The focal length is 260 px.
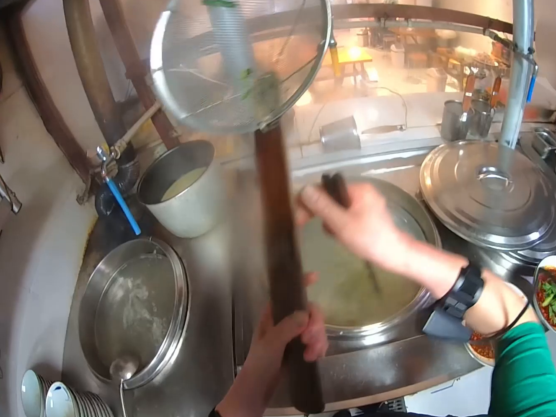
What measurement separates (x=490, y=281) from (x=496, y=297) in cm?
2.0

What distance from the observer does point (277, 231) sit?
0.266m

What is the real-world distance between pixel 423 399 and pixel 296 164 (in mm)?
1367

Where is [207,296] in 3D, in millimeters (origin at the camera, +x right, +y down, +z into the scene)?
(-235, 277, 782)

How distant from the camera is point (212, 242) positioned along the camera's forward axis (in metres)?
0.756

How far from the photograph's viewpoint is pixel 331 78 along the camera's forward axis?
3.118 meters

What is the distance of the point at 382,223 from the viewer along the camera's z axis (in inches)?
9.02

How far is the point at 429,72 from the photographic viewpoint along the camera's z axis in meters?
2.445

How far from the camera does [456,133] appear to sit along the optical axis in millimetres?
834

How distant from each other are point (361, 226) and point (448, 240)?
0.601m

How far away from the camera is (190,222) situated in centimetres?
72.1

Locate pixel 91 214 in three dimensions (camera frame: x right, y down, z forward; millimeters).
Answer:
(-929, 8, 1028)

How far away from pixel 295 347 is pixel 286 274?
0.249 feet

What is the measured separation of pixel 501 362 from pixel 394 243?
0.191 m

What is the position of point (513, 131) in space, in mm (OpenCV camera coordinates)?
(940, -349, 687)

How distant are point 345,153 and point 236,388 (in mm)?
843

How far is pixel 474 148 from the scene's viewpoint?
0.813 m

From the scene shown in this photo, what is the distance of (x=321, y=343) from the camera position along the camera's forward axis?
0.225 meters
